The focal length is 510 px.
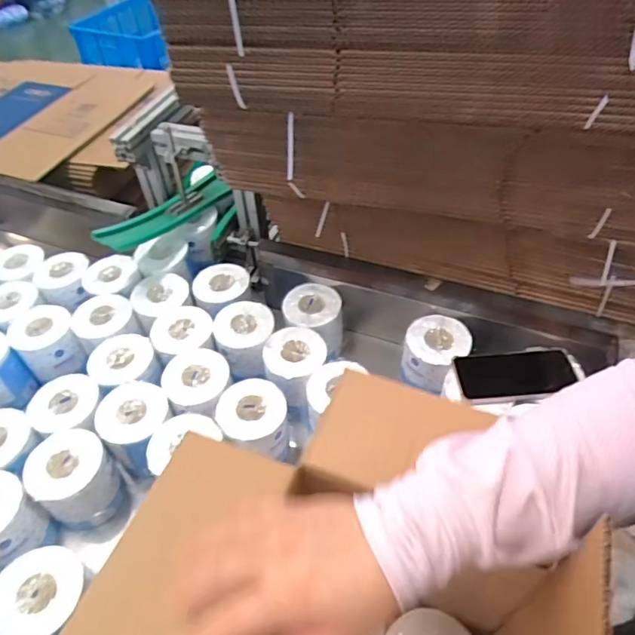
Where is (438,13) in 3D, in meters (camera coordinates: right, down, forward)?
(0.114, -0.285, 0.477)

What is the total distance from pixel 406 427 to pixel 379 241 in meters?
0.433

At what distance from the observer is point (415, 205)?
0.683 m

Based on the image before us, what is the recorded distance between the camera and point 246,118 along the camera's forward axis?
616 millimetres

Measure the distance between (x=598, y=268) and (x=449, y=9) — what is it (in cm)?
38.7

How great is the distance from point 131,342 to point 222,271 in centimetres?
19.3

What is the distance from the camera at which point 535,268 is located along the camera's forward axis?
708mm

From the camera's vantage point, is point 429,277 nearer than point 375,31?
No

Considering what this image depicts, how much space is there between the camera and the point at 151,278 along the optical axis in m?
0.881

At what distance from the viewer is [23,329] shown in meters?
0.817

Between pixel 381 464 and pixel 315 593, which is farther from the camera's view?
pixel 381 464

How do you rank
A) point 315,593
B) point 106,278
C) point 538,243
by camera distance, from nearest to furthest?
1. point 315,593
2. point 538,243
3. point 106,278

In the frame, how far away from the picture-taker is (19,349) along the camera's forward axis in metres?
0.793

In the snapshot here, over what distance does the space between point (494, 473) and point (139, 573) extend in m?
0.254

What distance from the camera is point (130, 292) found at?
2.839 ft

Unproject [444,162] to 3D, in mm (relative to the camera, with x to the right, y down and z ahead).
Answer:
(153, -187, 613)

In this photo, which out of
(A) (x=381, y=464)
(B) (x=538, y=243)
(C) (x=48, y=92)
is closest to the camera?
(A) (x=381, y=464)

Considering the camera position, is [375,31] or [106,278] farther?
[106,278]

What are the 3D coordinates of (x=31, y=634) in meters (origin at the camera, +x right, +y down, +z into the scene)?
(-0.299, 0.332, 0.532)

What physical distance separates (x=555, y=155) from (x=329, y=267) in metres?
0.370

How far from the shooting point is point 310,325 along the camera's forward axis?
0.795 m

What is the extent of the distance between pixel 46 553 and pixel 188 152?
0.617 meters

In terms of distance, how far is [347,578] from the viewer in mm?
290
